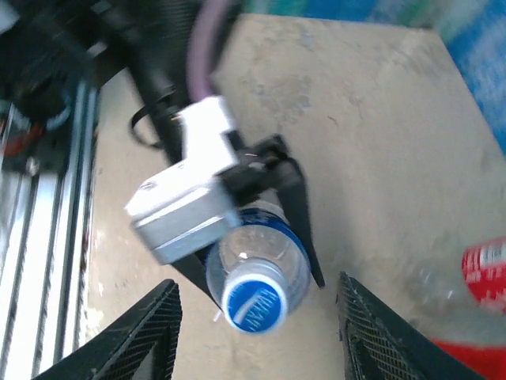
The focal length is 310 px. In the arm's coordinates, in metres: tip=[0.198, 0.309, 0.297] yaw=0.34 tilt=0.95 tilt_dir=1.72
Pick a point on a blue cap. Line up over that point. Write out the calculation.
Blue cap: at (253, 305)
Where the gripper would land: (231, 306)
Error right in the picture ≈ 0.009 m
Error up in the picture ≈ 0.000 m
Picture right, in the arm's axes = (cos(yaw), sin(yaw)) = (cos(0.34), sin(0.34)) = (0.943, 0.333)
Picture up, in the arm's axes = (-sin(yaw), cos(yaw)) = (-0.333, 0.943)
Move = error right × picture right + error up × picture up = 0.009 × (0.943, 0.333) + 0.000 × (-0.333, 0.943) = (0.008, 0.003) m
Goal = tip + move = (0.198, 0.309) + (0.008, 0.003) = (0.206, 0.312) m
Distance to move = √(0.008² + 0.003²) = 0.009 m
Lined up before moving (within 0.02 m)? 0.009 < 0.02, so yes
